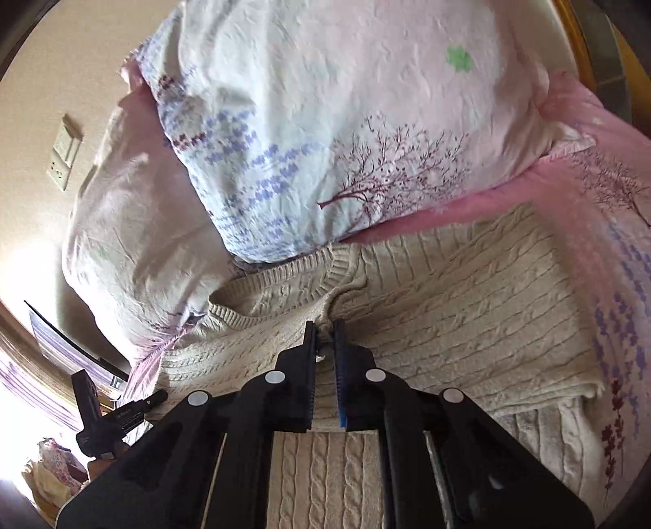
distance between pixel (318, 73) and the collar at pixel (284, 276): 22.3 centimeters.
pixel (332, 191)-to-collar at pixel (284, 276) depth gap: 9.1 centimeters.
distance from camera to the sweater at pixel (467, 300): 14.5 centimeters.
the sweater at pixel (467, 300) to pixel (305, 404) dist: 12.7 centimeters.
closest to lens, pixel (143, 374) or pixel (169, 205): Pixel (169, 205).
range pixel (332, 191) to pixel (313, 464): 21.7 centimeters.
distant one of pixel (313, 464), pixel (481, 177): Pixel (481, 177).
